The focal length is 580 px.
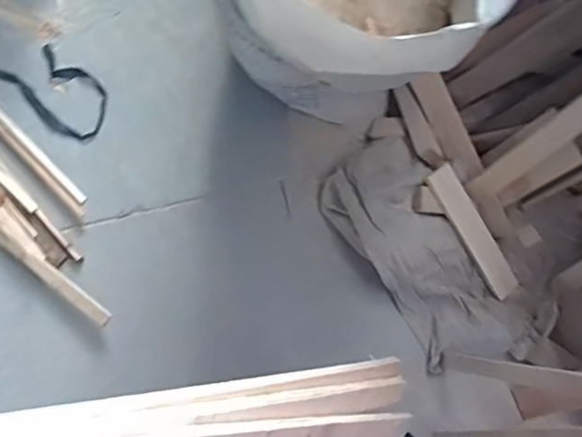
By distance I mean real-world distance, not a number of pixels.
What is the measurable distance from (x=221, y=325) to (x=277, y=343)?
0.468 feet

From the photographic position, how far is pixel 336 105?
142.5 centimetres

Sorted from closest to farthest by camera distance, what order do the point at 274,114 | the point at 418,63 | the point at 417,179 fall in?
1. the point at 418,63
2. the point at 417,179
3. the point at 274,114

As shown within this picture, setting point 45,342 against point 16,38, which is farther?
point 16,38

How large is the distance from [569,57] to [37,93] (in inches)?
52.44

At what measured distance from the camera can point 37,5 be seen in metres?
1.627

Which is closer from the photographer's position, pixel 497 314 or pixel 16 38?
pixel 497 314

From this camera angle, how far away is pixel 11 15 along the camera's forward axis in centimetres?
161.7

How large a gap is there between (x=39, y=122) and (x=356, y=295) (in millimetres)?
932

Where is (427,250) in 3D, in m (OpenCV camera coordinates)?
(0.312, 0.074, 1.317)

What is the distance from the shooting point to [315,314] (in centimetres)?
139.8

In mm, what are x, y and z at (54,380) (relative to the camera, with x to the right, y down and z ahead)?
(-531, 364, 1299)

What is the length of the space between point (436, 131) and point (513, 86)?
20.4 centimetres

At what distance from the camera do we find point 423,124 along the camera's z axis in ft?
4.631

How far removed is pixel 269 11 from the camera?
826 millimetres

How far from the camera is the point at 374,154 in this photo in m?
1.440

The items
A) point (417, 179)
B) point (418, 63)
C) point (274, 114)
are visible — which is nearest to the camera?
point (418, 63)

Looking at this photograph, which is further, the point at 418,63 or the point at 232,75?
the point at 232,75

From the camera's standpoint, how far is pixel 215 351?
4.551 ft

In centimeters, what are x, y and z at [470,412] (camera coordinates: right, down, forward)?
(40.5, 43.7, 129.3)

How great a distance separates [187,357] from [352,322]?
401 millimetres

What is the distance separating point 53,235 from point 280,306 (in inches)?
22.72

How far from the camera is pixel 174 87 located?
1.547 m
